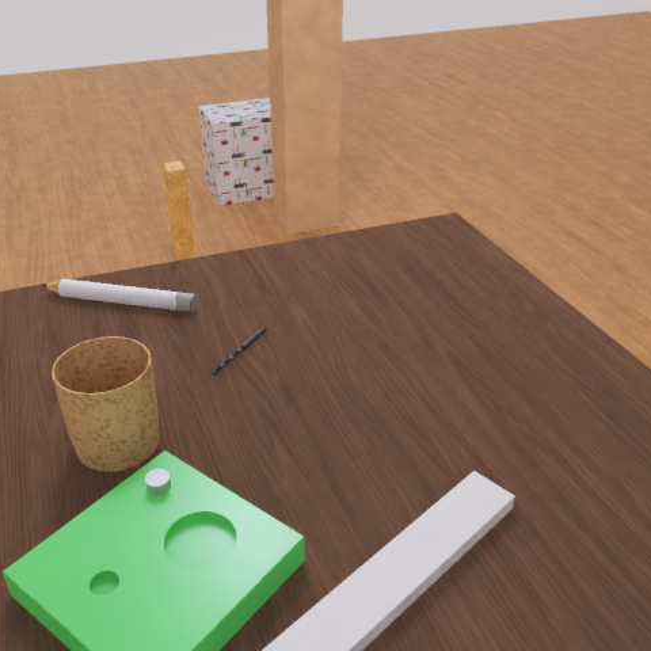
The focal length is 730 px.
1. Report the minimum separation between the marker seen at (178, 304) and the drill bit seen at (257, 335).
roughly 6.4cm
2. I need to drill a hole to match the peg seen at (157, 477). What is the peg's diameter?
roughly 1.4cm
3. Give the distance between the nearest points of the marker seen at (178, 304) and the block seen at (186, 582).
roughly 18.5cm
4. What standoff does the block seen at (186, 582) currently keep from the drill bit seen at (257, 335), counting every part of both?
roughly 10.2cm
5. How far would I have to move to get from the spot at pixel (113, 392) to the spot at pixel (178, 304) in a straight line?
roughly 19.4cm
